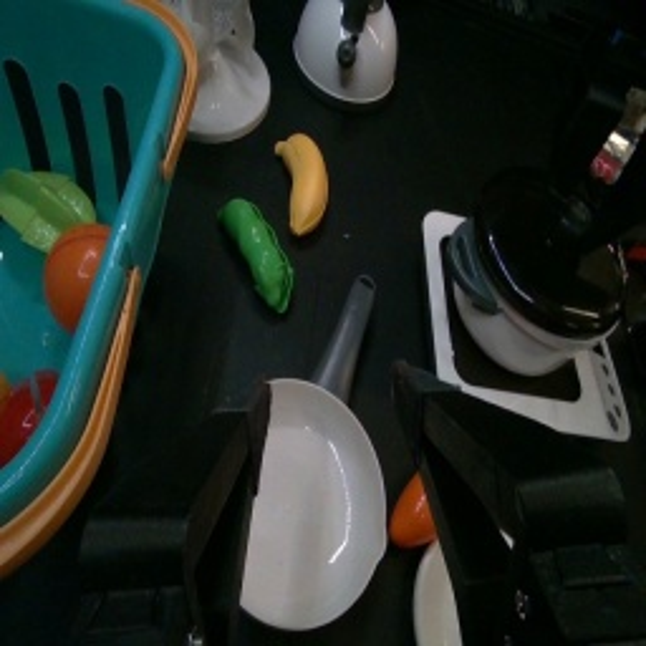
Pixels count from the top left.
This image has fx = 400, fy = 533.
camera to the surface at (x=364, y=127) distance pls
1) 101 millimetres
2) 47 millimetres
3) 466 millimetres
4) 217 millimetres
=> 3)
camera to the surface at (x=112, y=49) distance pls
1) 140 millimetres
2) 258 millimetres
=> 2)
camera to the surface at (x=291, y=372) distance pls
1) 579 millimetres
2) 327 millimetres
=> 2)
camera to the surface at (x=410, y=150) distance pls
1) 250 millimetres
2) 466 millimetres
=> 2)
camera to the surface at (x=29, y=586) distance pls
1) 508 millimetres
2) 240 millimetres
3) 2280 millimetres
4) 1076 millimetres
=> 2)
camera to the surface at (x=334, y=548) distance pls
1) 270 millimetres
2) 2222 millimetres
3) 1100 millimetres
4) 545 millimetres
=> 1)
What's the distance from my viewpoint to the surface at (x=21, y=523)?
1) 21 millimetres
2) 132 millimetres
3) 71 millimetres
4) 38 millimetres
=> 2)
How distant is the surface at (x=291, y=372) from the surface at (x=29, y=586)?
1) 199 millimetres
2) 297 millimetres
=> 1)
